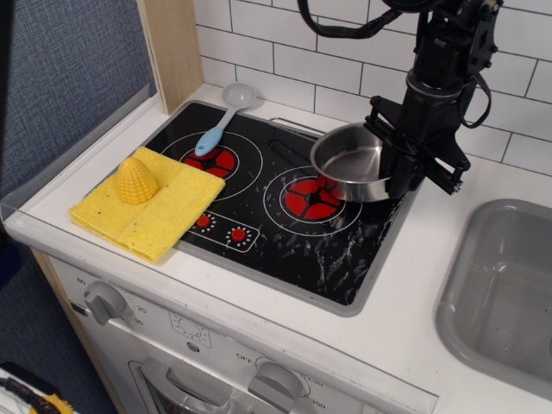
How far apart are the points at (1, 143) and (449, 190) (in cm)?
33.6
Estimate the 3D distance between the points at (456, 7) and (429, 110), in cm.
8.9
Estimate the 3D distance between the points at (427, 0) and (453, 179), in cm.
16.5
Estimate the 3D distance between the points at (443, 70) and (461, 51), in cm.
1.7
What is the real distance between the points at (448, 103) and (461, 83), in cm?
1.7
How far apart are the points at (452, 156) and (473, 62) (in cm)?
7.2
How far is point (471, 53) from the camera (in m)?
0.341
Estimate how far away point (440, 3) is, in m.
0.268
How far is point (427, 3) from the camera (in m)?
0.275
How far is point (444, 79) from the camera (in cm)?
36.1
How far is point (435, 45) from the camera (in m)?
0.353
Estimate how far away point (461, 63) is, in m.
0.358
